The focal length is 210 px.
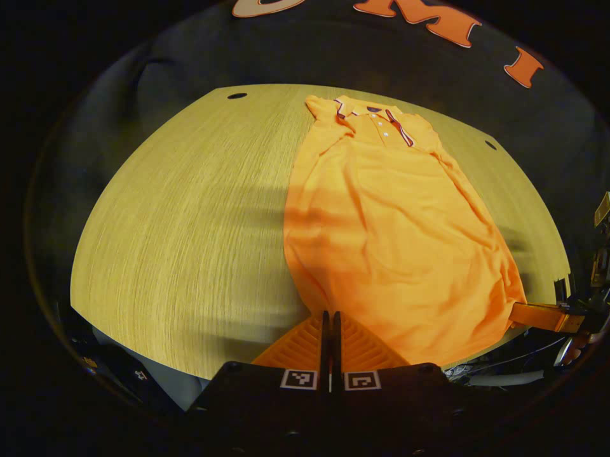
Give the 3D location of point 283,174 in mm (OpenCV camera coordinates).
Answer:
(-29, -79, 255)

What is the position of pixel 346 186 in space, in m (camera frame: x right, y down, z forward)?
(0.050, -0.058, 0.238)

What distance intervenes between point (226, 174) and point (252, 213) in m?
0.087

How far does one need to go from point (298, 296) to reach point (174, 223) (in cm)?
17.3

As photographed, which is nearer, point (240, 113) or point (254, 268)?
point (254, 268)

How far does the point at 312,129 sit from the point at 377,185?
17.0 cm

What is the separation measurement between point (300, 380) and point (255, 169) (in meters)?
0.265

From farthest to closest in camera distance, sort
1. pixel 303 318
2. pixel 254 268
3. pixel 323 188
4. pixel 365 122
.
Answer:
pixel 365 122 → pixel 323 188 → pixel 254 268 → pixel 303 318

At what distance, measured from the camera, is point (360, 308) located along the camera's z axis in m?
0.162

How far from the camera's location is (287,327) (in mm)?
155

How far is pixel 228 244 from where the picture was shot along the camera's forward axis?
0.647 ft

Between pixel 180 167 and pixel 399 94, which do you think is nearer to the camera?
pixel 180 167

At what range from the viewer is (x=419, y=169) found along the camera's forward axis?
0.272 meters

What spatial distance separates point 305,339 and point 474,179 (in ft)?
1.396

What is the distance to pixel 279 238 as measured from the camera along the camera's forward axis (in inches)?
7.97

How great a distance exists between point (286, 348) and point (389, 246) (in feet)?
0.501

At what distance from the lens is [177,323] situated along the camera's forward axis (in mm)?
147

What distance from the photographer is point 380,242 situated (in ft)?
0.652

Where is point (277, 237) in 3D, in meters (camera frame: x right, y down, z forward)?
(-0.028, 0.010, 0.204)

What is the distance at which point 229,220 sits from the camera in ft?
0.700

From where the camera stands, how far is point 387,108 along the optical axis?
0.416 m

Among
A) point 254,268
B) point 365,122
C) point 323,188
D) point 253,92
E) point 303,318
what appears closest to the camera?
point 303,318

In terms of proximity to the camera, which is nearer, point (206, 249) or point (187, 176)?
point (206, 249)
